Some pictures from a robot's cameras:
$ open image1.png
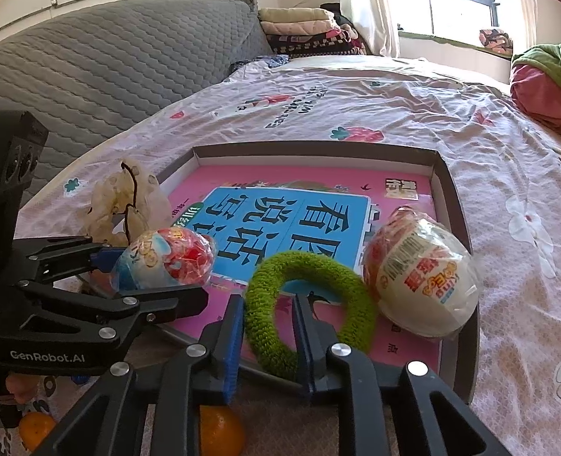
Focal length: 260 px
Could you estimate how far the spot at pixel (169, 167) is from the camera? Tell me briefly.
It's roughly 0.291 m from the lens.
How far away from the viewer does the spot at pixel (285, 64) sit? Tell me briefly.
1.207 m.
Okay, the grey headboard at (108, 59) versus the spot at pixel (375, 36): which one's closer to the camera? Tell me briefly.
Going with the grey headboard at (108, 59).
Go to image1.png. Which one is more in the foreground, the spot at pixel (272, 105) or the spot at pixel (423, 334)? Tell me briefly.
Closer: the spot at pixel (423, 334)
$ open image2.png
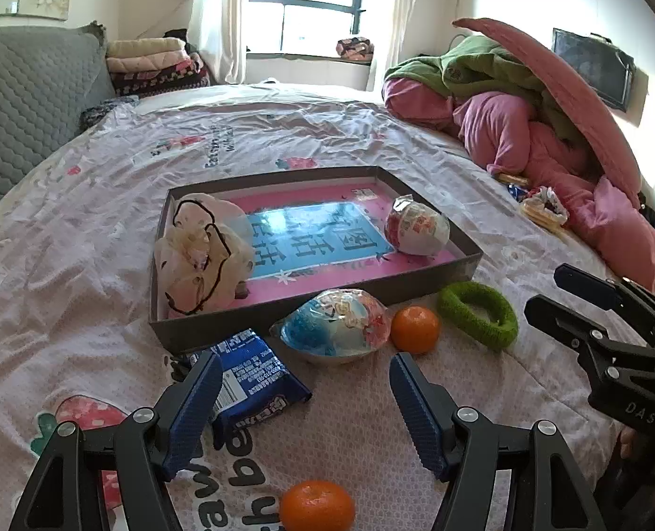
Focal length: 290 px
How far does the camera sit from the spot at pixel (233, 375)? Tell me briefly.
It's about 0.158 m away.
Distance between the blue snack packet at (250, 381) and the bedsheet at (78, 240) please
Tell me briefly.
Estimated: 0.293 m.
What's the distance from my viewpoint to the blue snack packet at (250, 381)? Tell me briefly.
Its depth is about 0.156 m.
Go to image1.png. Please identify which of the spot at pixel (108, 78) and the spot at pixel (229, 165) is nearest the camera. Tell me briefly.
The spot at pixel (229, 165) is closer to the camera.
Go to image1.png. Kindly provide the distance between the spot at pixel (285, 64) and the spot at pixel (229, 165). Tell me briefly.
About 1.226 m.
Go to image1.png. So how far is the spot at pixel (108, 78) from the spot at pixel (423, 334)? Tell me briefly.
Best guess: 0.986 m.
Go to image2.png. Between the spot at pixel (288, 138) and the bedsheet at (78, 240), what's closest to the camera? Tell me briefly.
The bedsheet at (78, 240) is in front.
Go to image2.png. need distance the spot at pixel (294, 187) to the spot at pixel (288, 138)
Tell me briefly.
approx 0.250 m
